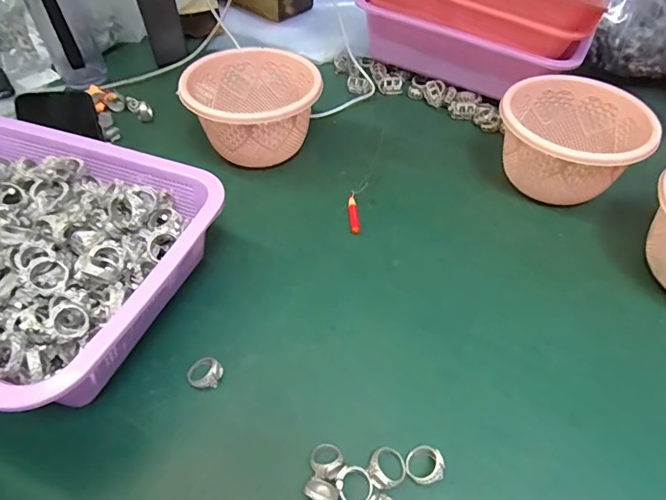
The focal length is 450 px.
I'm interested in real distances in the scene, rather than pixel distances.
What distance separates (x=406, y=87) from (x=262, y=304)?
0.403 meters

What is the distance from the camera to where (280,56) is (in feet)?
1.772

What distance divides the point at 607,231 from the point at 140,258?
0.440 m

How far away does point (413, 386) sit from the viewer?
347mm

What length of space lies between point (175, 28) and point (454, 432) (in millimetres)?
654

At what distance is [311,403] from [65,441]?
0.172 meters

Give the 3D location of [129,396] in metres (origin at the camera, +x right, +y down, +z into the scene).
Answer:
(-0.152, 0.110, 0.337)

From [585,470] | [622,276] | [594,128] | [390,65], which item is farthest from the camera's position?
[390,65]

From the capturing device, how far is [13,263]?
339 mm

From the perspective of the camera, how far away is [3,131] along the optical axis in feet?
1.499

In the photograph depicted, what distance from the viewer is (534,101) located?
51.1cm

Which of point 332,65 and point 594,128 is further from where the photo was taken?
point 332,65

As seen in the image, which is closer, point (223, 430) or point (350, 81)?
point (223, 430)

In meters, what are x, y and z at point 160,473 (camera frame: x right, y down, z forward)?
(-0.118, 0.153, 0.309)

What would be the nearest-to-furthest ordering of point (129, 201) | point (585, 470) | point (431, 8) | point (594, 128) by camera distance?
point (585, 470), point (129, 201), point (594, 128), point (431, 8)

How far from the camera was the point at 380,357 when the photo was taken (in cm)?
36.5

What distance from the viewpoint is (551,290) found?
39.8 cm

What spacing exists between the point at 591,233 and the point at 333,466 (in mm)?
340

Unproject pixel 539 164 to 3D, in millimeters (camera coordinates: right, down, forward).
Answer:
(206, -85, 439)

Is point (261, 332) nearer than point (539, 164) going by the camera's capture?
Yes

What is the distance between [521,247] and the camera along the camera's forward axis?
439 millimetres

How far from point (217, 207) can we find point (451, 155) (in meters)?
0.320

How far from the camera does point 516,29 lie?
1.934 ft
